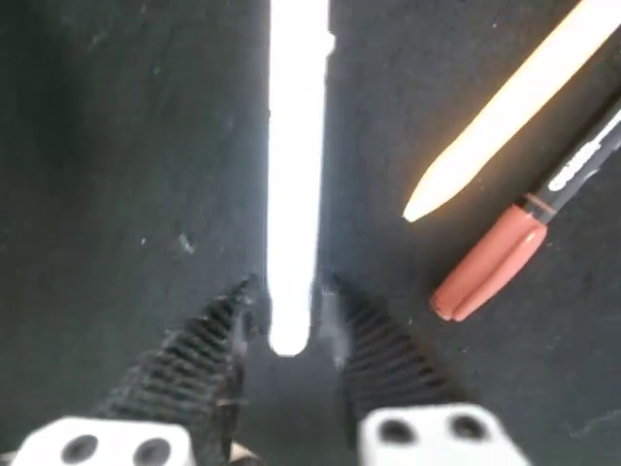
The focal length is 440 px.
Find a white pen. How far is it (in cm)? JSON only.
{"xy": [294, 184], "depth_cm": 11.8}
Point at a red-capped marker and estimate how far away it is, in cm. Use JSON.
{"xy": [490, 266], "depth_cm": 13.5}
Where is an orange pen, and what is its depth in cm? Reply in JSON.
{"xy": [514, 117], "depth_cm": 12.2}
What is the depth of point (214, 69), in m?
0.121
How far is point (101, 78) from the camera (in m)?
0.122
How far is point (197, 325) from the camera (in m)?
0.104
